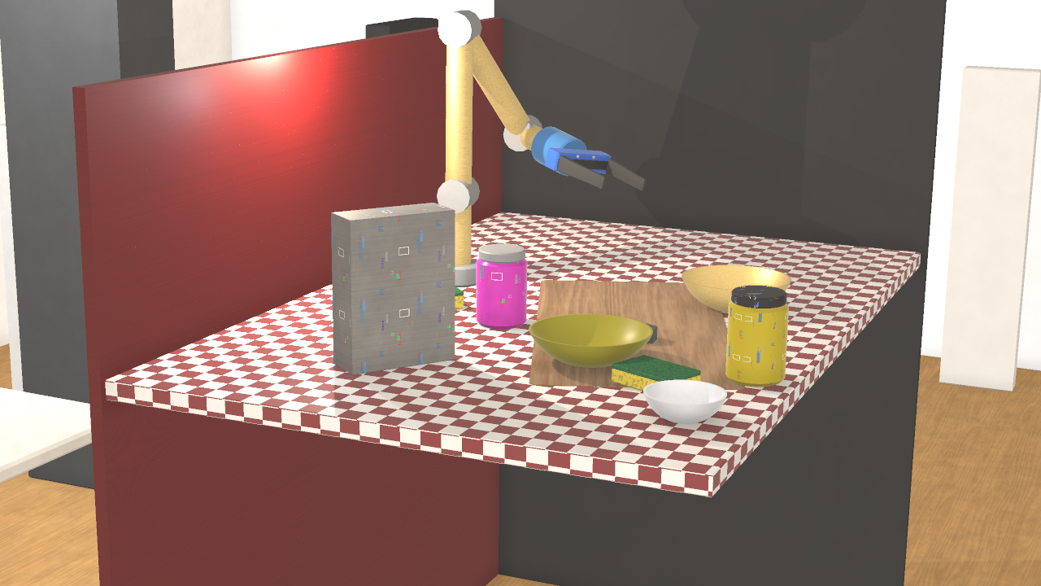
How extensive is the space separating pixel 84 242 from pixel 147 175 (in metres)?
0.14

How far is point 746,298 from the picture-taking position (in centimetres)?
220.1

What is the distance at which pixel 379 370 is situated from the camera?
2.28 m

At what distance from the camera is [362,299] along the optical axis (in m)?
2.25

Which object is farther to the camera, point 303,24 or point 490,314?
point 303,24

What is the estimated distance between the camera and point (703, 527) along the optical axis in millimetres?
3366

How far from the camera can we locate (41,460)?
297.4 centimetres

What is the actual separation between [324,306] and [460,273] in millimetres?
253

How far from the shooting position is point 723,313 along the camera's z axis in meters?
2.61

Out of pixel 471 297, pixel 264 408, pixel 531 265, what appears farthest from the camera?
pixel 531 265

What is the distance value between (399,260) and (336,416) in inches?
10.73

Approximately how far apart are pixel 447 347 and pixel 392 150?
688 millimetres

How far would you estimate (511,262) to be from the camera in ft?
8.14

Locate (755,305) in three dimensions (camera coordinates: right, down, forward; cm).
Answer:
(31.4, 1.7, 219.8)

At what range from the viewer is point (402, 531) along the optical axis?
312.9 centimetres

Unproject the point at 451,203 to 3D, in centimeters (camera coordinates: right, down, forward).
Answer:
(-11.4, -14.8, 273.0)

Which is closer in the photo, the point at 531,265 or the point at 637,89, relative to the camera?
the point at 531,265
